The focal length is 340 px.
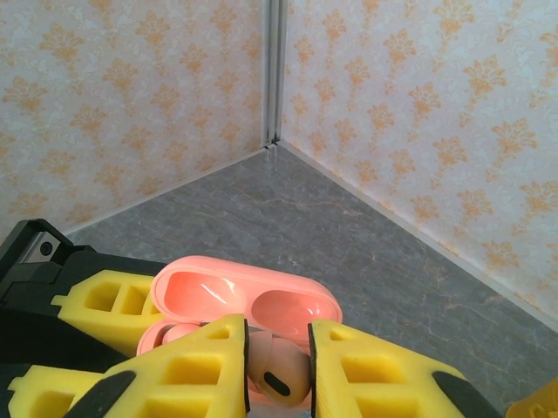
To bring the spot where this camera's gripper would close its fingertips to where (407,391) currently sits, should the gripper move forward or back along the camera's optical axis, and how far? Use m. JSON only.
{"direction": "back", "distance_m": 0.036}

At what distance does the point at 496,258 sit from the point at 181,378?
625 millimetres

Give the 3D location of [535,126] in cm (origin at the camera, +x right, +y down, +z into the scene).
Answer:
(33.7, -10.6, 44.9)

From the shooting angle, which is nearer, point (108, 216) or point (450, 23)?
point (450, 23)

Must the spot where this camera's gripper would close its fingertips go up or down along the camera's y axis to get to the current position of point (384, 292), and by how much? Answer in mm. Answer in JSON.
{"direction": "down", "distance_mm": 101}

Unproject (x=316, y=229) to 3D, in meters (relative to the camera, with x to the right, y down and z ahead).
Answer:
(0.062, 0.043, 0.633)

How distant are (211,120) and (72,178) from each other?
11.87 inches

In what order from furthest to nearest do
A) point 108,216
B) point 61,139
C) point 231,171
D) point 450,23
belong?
point 231,171 > point 108,216 > point 61,139 > point 450,23

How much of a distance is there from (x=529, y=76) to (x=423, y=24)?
167 millimetres

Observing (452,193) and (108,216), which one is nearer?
(452,193)

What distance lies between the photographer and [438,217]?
0.622 m

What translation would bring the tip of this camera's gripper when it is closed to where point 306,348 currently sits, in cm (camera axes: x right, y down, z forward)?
(0.7, 0.6, 0.5)

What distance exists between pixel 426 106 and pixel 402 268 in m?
0.271

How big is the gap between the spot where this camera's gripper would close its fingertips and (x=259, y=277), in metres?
0.020

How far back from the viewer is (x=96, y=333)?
11.3 cm

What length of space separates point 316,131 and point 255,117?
0.166 meters

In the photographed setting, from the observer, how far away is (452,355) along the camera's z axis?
0.465 meters

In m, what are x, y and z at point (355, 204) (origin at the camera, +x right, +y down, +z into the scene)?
(0.147, -0.004, 0.689)

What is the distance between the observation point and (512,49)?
435 millimetres

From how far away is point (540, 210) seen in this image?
1.595ft

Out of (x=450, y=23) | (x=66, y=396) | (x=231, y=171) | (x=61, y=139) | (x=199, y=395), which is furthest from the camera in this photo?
(x=231, y=171)

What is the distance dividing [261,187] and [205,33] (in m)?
0.316

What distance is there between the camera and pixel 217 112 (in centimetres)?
76.4

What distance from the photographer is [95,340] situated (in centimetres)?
11.6

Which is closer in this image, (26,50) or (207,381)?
(207,381)

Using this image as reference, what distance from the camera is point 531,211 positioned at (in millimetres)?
494

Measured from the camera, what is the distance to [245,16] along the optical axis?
2.231 feet
